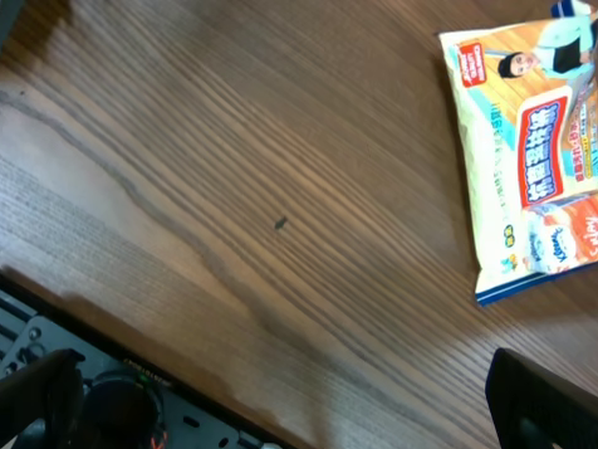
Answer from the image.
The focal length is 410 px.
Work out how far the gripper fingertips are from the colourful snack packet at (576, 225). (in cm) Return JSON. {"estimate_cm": 31.8}
